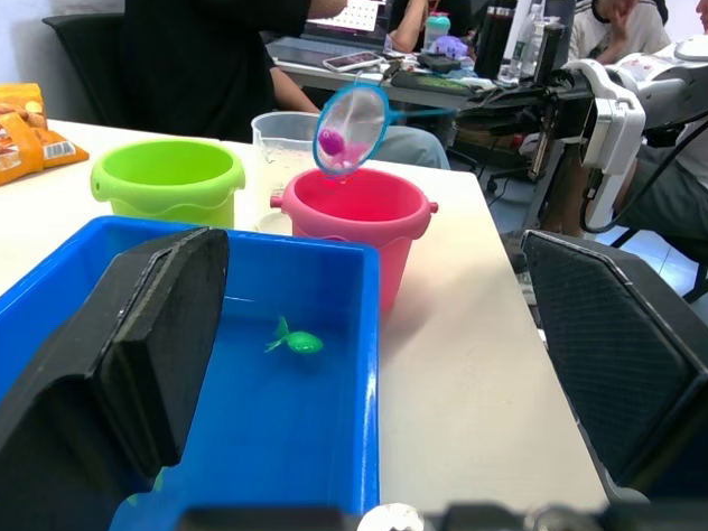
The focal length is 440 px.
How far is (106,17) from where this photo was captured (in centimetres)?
83.5

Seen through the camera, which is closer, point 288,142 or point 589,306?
point 589,306

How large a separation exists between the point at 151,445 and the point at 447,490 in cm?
21.2

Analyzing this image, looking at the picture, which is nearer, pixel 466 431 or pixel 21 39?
pixel 466 431

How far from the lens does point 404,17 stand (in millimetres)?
1395

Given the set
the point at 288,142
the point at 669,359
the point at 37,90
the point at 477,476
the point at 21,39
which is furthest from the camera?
the point at 21,39

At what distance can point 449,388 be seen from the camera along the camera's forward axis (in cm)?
30.2

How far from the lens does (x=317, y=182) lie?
1.226ft

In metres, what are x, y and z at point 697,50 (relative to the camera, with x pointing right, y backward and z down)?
(0.278, -0.355, -0.174)

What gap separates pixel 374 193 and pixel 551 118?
5.89 inches

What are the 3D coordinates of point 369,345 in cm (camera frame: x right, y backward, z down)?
(0.7, -22.1, 4.0)

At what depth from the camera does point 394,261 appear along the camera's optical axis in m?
0.33

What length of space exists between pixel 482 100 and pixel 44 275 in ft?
1.04

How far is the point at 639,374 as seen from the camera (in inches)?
2.49

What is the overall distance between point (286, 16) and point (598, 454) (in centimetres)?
91.4

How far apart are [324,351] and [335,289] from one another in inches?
1.66

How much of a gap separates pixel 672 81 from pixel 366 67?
0.96 meters

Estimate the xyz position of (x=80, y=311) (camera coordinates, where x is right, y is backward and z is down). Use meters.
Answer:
(-0.038, -0.060, 0.006)

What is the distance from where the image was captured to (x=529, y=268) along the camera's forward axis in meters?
0.10

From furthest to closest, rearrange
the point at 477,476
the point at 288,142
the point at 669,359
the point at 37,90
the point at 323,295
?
1. the point at 37,90
2. the point at 288,142
3. the point at 323,295
4. the point at 477,476
5. the point at 669,359

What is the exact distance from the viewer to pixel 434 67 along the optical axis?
1.25 metres

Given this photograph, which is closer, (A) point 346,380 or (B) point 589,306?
(B) point 589,306

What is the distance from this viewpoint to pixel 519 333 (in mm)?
363
